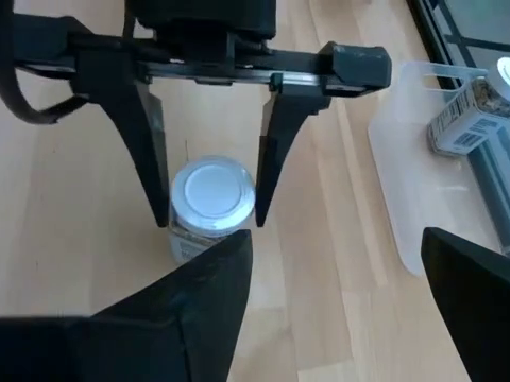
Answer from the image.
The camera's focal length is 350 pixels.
By how much should the gripper move forward to bring its tips level with the white-lidded jar at (211, 190) (inches)?
3.0 inches
Is the white-lidded jar at (211, 190) located on the left relative to the gripper in this image? (Y/N)
Y
